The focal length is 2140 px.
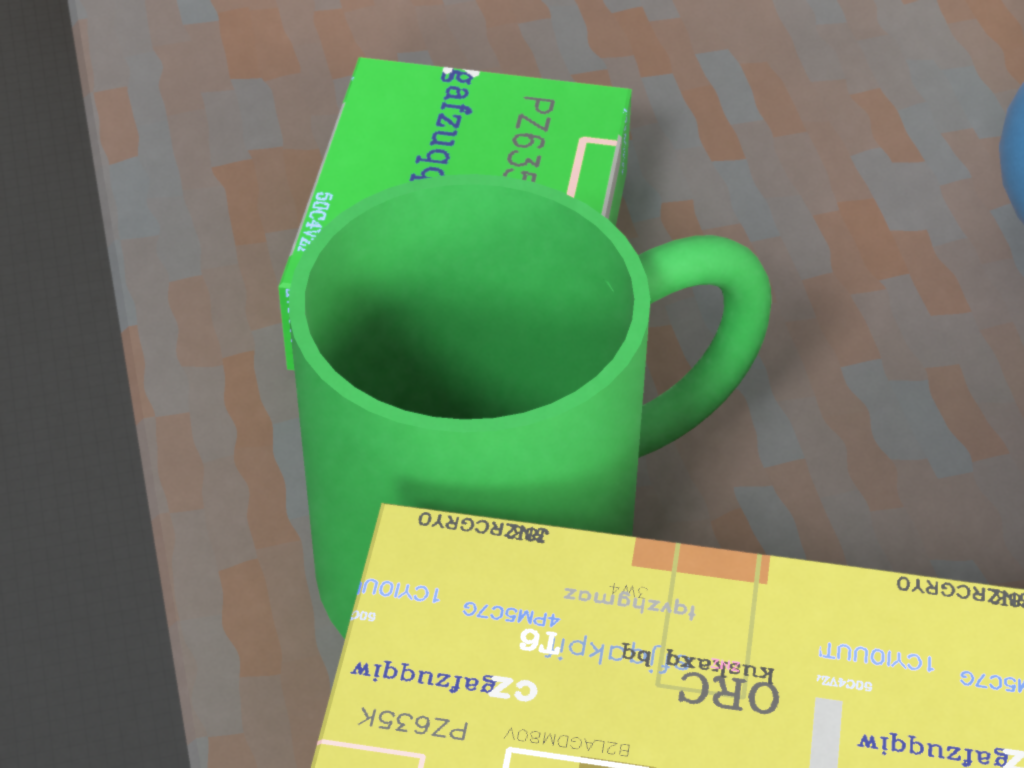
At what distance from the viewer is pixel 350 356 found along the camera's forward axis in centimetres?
43.9

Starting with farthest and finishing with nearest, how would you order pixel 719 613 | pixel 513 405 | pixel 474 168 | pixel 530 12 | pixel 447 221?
pixel 530 12
pixel 474 168
pixel 513 405
pixel 447 221
pixel 719 613

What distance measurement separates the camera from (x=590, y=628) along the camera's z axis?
14.16 inches

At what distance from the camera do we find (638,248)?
525 millimetres

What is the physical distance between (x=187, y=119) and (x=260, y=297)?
0.227ft

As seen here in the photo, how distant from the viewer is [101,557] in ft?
5.190

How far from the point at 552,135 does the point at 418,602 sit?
177mm

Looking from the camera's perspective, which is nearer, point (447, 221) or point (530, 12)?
point (447, 221)

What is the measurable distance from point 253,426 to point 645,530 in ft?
0.304

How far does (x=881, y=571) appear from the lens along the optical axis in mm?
368

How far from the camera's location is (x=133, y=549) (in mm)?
1587

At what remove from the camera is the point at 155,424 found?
0.486 m

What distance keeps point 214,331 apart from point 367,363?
2.84 inches

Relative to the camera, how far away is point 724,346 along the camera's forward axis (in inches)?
17.76

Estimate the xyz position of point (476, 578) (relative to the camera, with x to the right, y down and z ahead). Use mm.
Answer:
(-6, 33, 367)

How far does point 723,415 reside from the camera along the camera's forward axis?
0.488m

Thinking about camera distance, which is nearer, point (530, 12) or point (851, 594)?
point (851, 594)

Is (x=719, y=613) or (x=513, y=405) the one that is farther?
(x=513, y=405)

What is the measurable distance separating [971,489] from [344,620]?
0.143m

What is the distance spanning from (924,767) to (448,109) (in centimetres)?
23.1

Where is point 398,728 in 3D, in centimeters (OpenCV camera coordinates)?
(-1.8, 5.6, 34.6)

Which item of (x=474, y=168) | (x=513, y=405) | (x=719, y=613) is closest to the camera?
(x=719, y=613)

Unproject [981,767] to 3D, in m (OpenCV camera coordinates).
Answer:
(0.075, 0.061, 0.342)
